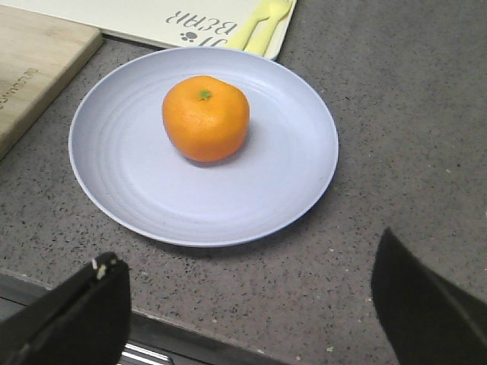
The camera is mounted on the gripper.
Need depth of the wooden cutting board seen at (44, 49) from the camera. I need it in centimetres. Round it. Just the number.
39
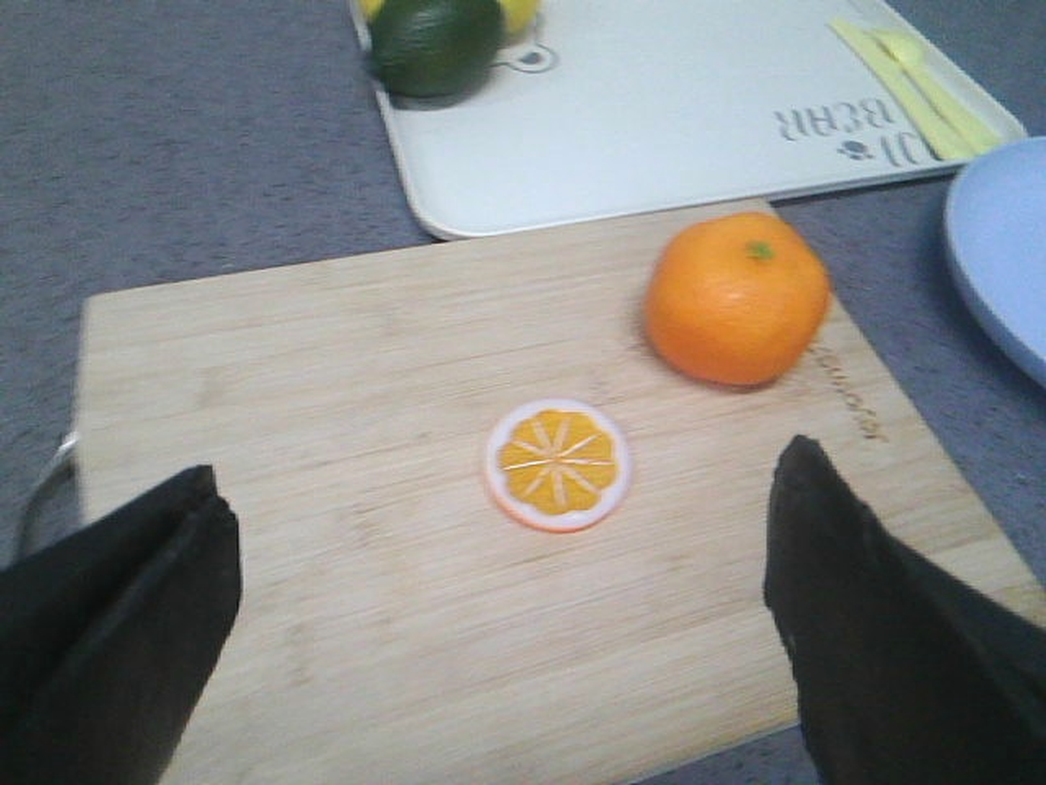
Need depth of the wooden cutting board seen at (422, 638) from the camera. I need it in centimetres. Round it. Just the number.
27
